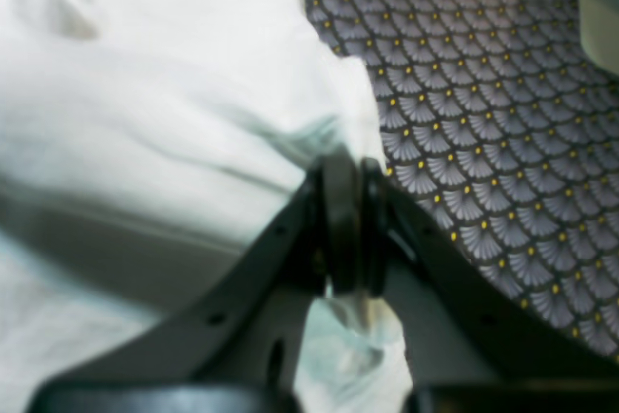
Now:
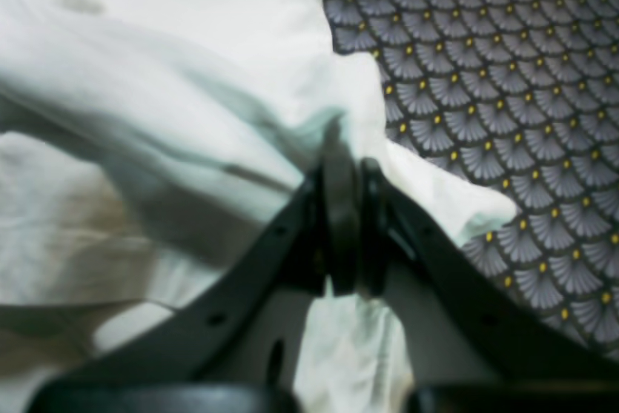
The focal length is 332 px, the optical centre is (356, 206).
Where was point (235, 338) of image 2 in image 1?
on the gripper
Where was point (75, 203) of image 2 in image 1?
out of view
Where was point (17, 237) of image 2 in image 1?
out of view
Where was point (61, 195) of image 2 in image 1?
out of view
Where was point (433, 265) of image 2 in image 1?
on the gripper
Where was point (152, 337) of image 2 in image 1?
on the gripper
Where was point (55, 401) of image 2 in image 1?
on the gripper
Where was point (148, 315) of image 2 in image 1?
out of view
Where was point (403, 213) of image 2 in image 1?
on the gripper
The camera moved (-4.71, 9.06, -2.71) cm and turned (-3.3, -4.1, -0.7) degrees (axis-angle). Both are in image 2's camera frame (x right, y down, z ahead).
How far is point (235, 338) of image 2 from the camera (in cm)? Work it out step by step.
Same point in image 1: it moves with the camera, so can't triangulate
Estimated depth ≈ 5.4 cm
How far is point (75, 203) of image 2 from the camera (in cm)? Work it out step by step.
Same point in image 1: out of view, so can't triangulate
Estimated depth ≈ 14.4 cm
